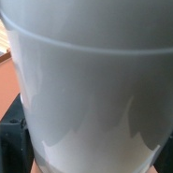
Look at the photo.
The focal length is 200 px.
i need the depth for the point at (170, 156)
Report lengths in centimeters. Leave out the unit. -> 8.2
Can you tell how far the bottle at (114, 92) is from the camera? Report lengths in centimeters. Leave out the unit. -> 4.8
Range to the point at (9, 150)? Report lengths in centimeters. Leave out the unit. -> 7.4
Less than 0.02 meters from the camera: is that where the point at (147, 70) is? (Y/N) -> N.
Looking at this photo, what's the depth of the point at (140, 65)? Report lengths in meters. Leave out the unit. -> 0.044
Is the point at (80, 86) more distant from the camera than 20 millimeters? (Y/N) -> Y.
